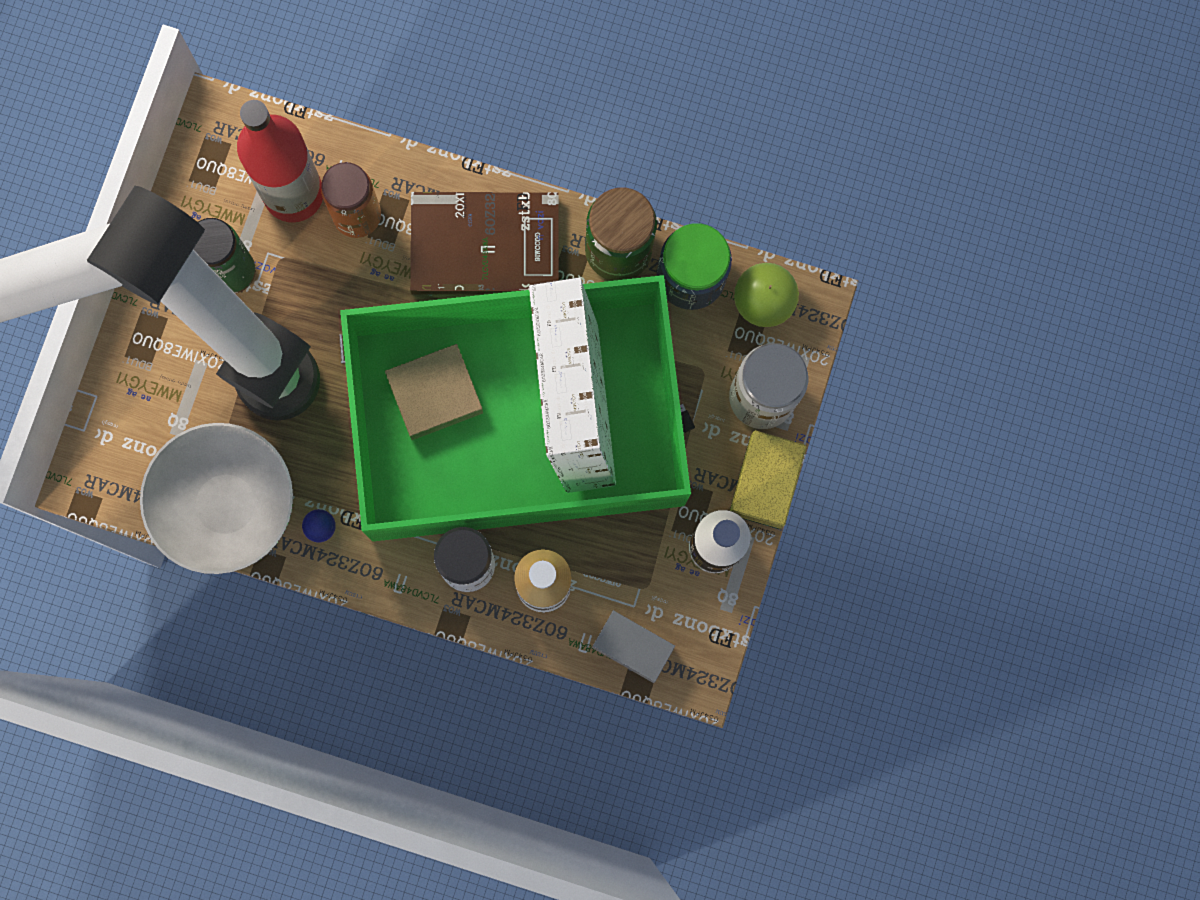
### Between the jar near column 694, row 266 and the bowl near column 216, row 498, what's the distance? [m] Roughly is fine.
0.6 m.

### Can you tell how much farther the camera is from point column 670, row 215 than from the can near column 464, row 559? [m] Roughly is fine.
1.0 m.

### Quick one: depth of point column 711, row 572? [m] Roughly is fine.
2.2 m.

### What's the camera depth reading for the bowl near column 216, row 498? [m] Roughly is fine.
2.2 m.

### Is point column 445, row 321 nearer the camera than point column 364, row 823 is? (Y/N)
N.

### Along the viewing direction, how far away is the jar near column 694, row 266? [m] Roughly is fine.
2.2 m.

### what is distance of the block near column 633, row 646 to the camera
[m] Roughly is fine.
2.2 m.

